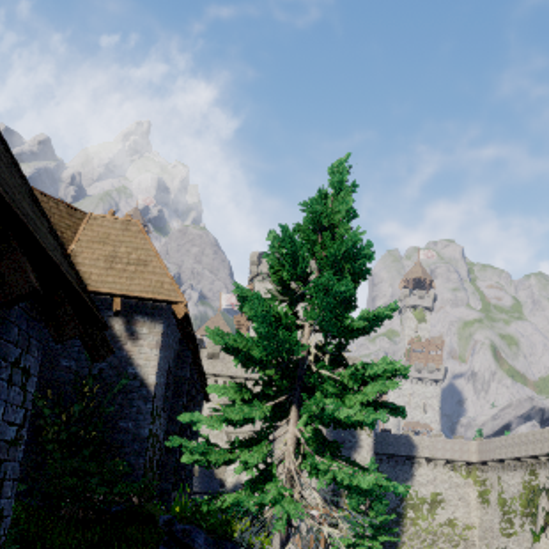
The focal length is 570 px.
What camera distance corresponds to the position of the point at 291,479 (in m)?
10.7

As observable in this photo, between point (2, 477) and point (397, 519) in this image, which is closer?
point (2, 477)

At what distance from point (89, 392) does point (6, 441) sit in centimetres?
1051

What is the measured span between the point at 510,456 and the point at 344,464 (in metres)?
54.4

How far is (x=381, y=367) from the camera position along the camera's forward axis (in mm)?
10503

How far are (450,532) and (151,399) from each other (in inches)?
2317

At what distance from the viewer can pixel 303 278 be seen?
39.7 ft

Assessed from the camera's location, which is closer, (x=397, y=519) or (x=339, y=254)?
(x=339, y=254)

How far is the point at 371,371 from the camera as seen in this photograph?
34.8 ft

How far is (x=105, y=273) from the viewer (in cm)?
1705

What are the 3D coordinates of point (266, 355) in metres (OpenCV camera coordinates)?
(-0.12, 1.66, 11.23)

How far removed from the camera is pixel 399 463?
64909 mm

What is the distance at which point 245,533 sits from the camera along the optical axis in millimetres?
9591

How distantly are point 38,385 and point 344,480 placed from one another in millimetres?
9956

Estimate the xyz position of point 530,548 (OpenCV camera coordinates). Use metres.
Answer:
(24.53, 26.05, 48.36)

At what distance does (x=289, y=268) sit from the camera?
39.6 feet

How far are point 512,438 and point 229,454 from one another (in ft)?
181

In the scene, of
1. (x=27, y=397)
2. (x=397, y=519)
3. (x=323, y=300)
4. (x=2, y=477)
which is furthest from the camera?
(x=397, y=519)

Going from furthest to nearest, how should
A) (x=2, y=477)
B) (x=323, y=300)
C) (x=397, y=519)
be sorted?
(x=397, y=519)
(x=323, y=300)
(x=2, y=477)

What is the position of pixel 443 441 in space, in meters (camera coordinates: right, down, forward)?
(20.98, 20.69, 65.69)

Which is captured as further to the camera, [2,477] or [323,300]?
[323,300]

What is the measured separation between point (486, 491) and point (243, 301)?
6108 centimetres

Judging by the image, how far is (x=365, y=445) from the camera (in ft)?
189
